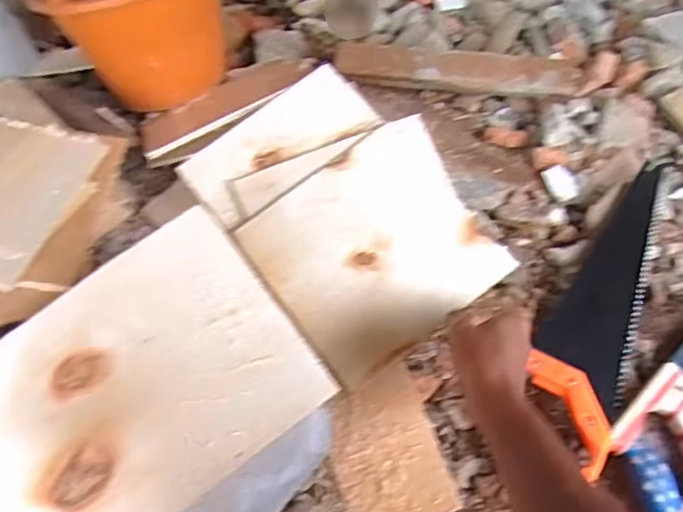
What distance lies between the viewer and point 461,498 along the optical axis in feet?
1.988

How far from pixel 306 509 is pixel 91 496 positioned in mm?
194

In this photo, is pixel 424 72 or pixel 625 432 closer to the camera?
pixel 625 432

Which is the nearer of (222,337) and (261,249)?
(222,337)

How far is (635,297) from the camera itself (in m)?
0.687

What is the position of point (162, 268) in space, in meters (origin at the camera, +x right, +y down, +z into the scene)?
(-0.161, 0.011, 0.564)

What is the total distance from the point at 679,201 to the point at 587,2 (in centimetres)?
40.2

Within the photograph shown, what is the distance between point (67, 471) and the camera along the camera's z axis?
519 mm

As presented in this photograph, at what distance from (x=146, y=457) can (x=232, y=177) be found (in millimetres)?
329

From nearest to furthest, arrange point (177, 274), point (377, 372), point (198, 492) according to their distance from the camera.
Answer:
point (198, 492) < point (177, 274) < point (377, 372)

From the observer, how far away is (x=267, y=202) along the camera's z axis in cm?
71.0

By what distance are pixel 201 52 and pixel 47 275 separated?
366 millimetres

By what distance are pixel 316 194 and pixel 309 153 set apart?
0.172 ft

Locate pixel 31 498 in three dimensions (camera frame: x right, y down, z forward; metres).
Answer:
(-0.261, 0.204, 0.530)

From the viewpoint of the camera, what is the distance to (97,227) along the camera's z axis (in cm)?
69.8

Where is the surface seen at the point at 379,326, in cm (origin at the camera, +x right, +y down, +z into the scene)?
(3.9, 7.3, 65.3)

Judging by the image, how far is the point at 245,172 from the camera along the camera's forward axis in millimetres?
722

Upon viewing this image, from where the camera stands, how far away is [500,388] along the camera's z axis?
478mm

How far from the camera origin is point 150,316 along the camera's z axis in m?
0.551

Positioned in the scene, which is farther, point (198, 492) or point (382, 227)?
point (382, 227)

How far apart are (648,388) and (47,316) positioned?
1.929 feet

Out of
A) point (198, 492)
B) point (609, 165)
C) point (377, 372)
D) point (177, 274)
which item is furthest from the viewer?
point (609, 165)

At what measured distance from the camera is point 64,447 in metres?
0.523
